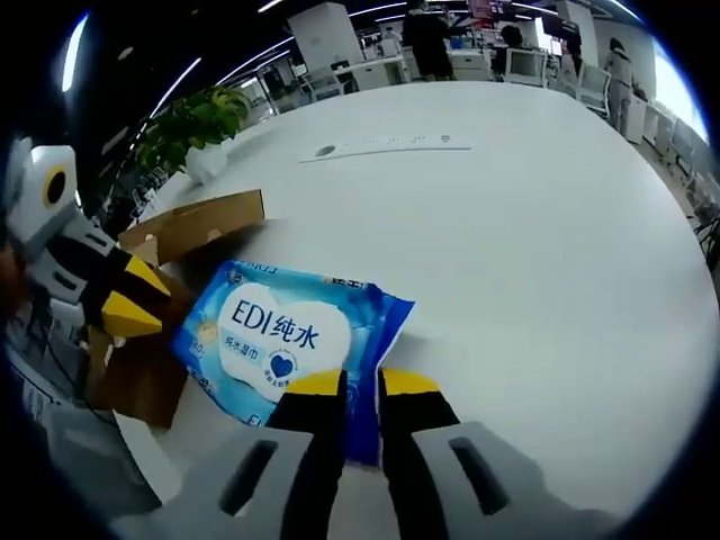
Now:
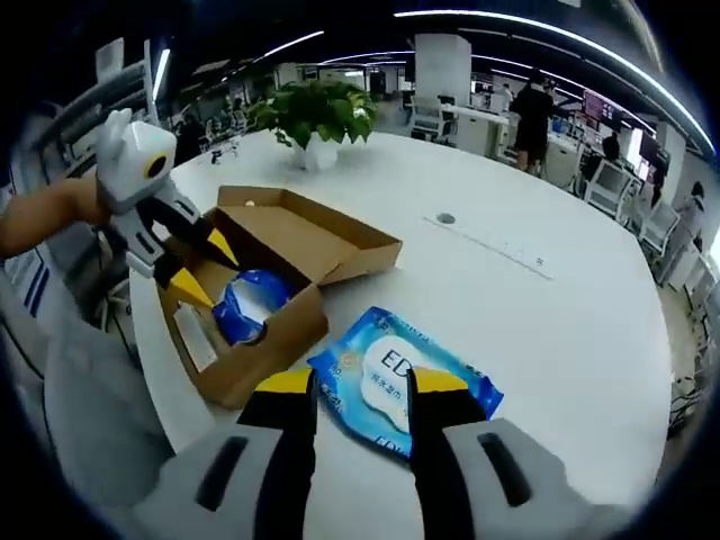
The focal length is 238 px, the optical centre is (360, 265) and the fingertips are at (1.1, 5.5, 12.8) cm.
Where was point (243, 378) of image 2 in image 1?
[141, 388]
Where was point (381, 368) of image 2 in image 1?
[233, 326]
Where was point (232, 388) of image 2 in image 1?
[137, 402]
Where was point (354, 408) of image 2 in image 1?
[224, 387]
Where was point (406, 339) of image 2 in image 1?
[259, 282]
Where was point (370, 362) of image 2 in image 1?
[223, 324]
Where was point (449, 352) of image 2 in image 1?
[307, 274]
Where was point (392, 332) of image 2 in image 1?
[244, 281]
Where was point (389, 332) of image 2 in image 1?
[242, 282]
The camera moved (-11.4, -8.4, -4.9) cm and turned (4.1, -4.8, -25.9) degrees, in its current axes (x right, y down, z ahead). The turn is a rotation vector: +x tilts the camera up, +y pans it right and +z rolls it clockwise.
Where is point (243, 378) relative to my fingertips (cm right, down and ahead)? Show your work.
Same point in image 1: (141, 388)
Lens distortion: too large to triangulate
Depth ≈ 19.1 cm
Right of the camera ≈ -11.3 cm
Down from the camera ≈ 10.9 cm
Offset = (right, down, depth) − fingertips = (-11.3, 10.9, 19.1) − (1.1, 5.5, 12.8) = (-12.4, 5.4, 6.3) cm
Is that point where the fingertips would close? no
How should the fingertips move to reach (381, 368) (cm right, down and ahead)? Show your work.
Same point in image 1: (233, 326)
Lens distortion: too large to triangulate
Depth ≈ 20.9 cm
Right of the camera ≈ 2.0 cm
Down from the camera ≈ 9.7 cm
Offset = (right, down, depth) − fingertips = (2.0, 9.7, 20.9) − (1.1, 5.5, 12.8) = (0.9, 4.2, 8.1) cm
Is that point where the fingertips would close? no
